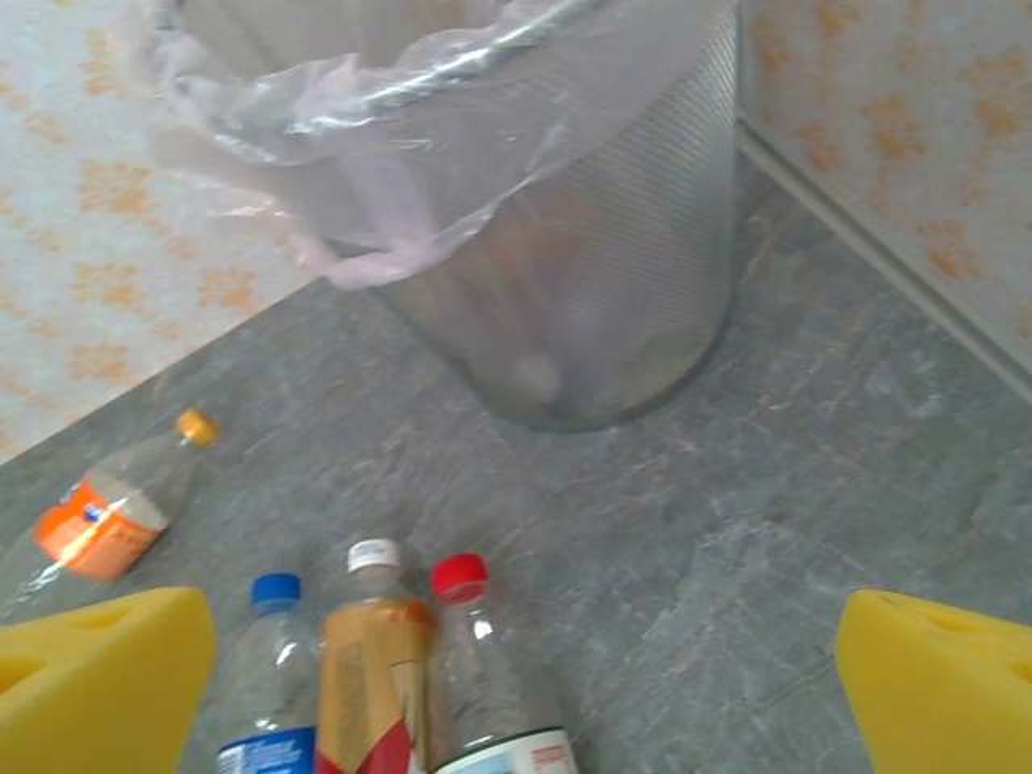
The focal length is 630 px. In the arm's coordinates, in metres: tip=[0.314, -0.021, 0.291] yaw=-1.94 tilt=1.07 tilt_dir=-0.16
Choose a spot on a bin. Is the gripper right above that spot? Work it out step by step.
Bin: pixel (532, 242)
Spot straight below the gripper: (720, 736)
Offset right in the image ≈ -0.028 m
Offset up in the image ≈ 0.168 m
Image right, in the arm's axes = (cos(yaw), sin(yaw)) = (cos(-1.94), sin(-1.94)) = (-0.361, -0.933)
Image up, in the arm's axes = (-sin(yaw), cos(yaw)) = (0.933, -0.361)
Move = offset right × image right + offset up × image up = -0.028 × (-0.361, -0.933) + 0.168 × (0.933, -0.361) = (0.167, -0.035) m
Target = tip + move = (0.314, -0.021) + (0.167, -0.035) = (0.481, -0.056) m
Length of the move = √(0.167² + (-0.035)²) = 0.171 m
Lined up (within 0.02 m)? 0.171 ≥ 0.02, so no
